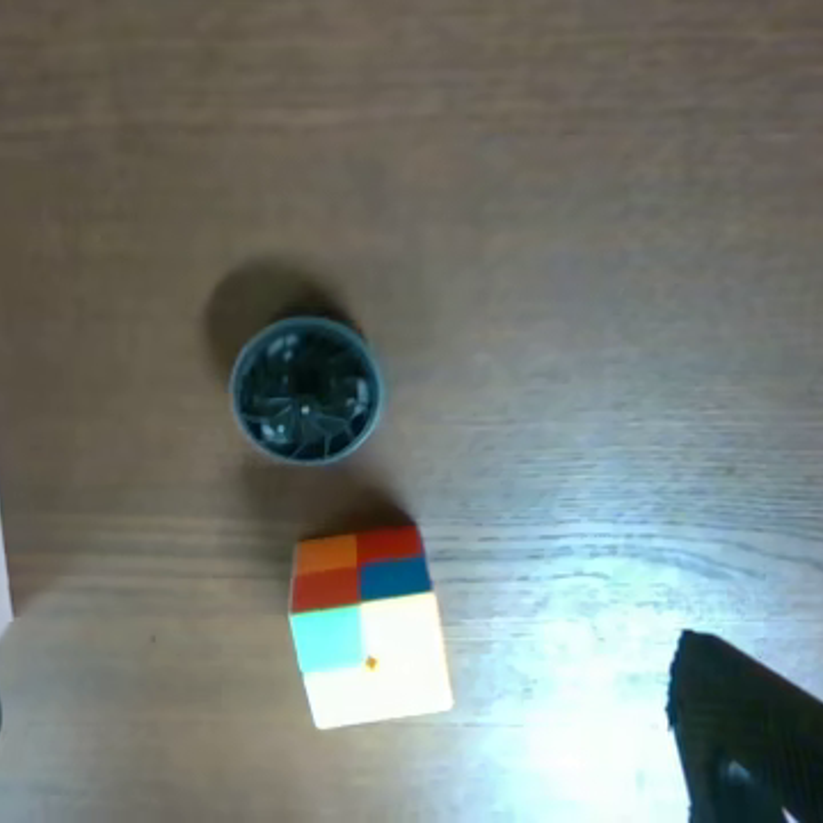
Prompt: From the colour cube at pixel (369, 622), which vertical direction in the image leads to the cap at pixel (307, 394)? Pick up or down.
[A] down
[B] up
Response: [B]

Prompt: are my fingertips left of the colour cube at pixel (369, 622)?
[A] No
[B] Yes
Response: [B]

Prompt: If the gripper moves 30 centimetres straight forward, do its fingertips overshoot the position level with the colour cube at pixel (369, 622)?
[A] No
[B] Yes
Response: [B]

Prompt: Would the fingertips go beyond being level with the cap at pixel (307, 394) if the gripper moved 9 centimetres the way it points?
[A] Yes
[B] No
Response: [B]

